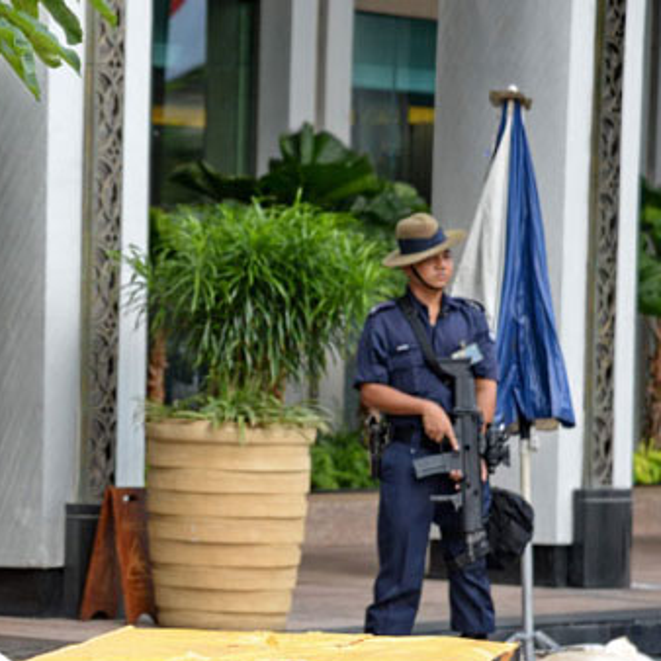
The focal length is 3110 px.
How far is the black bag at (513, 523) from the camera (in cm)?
1458.4
